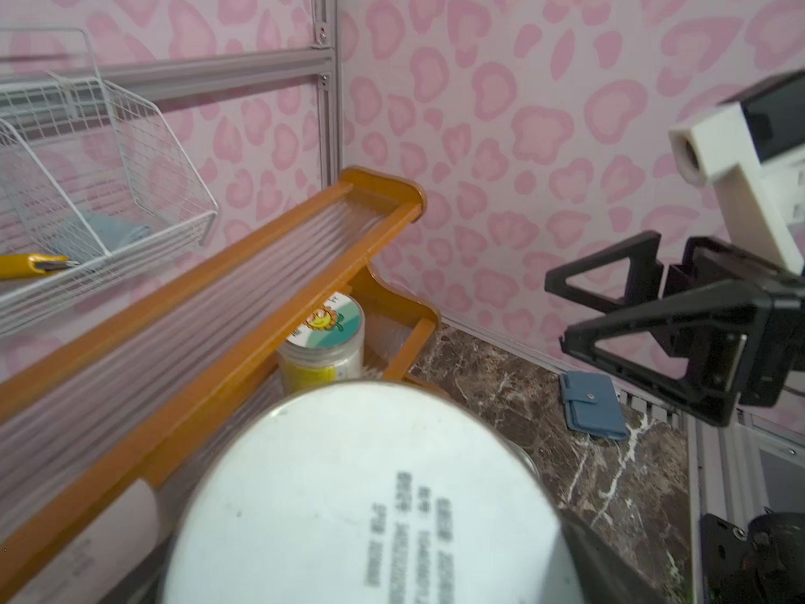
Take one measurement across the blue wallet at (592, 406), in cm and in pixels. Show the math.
Real span ≈ 8.7 cm
Edge pixels: (565, 411), (619, 402)
Span in pixels = √((619 - 565)² + (411 - 402)²) = 55 px
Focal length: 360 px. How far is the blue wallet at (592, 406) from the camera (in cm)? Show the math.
Depth = focal length × real span / span in pixels = 360 × 8.7 / 55 = 56.9 cm
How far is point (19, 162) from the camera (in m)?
0.352
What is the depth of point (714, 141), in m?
0.181
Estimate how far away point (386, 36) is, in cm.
59.0
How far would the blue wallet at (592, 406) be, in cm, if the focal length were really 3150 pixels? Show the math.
Depth = focal length × real span / span in pixels = 3150 × 8.7 / 55 = 498.3 cm
